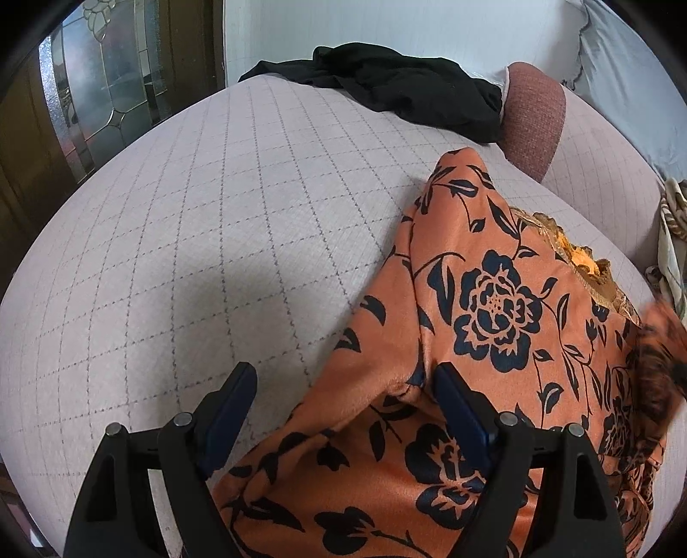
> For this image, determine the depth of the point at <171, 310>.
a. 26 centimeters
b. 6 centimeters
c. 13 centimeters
c. 13 centimeters
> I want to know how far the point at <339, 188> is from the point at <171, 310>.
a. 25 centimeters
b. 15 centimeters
b. 15 centimeters
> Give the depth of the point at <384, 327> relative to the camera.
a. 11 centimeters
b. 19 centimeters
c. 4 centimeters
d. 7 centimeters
a. 11 centimeters
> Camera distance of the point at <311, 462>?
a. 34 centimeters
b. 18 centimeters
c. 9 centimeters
c. 9 centimeters
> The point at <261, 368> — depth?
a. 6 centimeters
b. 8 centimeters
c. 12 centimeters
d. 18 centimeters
c. 12 centimeters
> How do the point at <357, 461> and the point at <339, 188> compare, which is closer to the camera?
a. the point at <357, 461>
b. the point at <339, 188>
a. the point at <357, 461>
